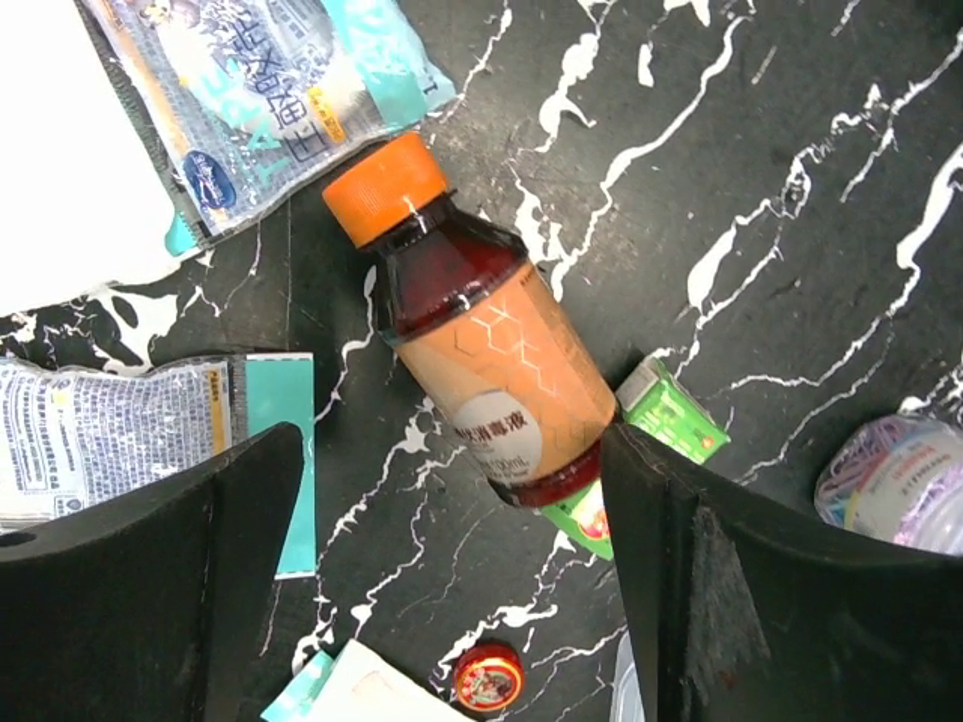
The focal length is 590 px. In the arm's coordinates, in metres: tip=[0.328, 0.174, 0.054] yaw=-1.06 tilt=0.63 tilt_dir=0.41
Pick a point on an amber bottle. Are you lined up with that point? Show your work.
Amber bottle: at (482, 361)
Spot straight below the gripper: (449, 426)
Offset right in the picture ≈ 0.008 m
Offset up in the picture ≈ 0.020 m
Picture right, in the arm's axes = (cos(yaw), sin(yaw)) = (cos(-1.06), sin(-1.06)) = (0.489, -0.872)
Picture up, in the arm's axes = (-sin(yaw), cos(yaw)) = (0.872, 0.489)
Move = offset right × picture right + offset up × picture up = 0.008 × (0.489, -0.872) + 0.020 × (0.872, 0.489) = (0.021, 0.003) m
Target = tip + move = (0.328, 0.174) + (0.021, 0.003) = (0.349, 0.177) m
Distance to move = √(0.021² + 0.003²) = 0.021 m
Lined up (within 0.02 m)? 0.021 ≥ 0.02, so no
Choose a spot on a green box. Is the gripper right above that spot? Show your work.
Green box: at (670, 412)
Spot straight below the gripper: (449, 426)
Offset right in the picture ≈ 0.067 m
Offset up in the picture ≈ -0.003 m
Picture right, in the arm's axes = (cos(yaw), sin(yaw)) = (cos(-1.06), sin(-1.06)) = (0.489, -0.872)
Picture up, in the arm's axes = (-sin(yaw), cos(yaw)) = (0.872, 0.489)
Move = offset right × picture right + offset up × picture up = 0.067 × (0.489, -0.872) + (-0.003) × (0.872, 0.489) = (0.030, -0.060) m
Target = tip + move = (0.328, 0.174) + (0.030, -0.060) = (0.358, 0.114) m
Distance to move = √(0.030² + (-0.060)²) = 0.067 m
Lined up (within 0.02 m)? 0.067 ≥ 0.02, so no
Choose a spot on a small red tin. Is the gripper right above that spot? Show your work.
Small red tin: at (491, 677)
Spot straight below the gripper: (449, 426)
Offset right in the picture ≈ 0.017 m
Offset up in the picture ≈ -0.111 m
Picture right, in the arm's axes = (cos(yaw), sin(yaw)) = (cos(-1.06), sin(-1.06)) = (0.489, -0.872)
Picture up, in the arm's axes = (-sin(yaw), cos(yaw)) = (0.872, 0.489)
Move = offset right × picture right + offset up × picture up = 0.017 × (0.489, -0.872) + (-0.111) × (0.872, 0.489) = (-0.088, -0.069) m
Target = tip + move = (0.328, 0.174) + (-0.088, -0.069) = (0.240, 0.105) m
Distance to move = √((-0.088)² + (-0.069)²) = 0.112 m
Lined up (within 0.02 m)? 0.112 ≥ 0.02, so no
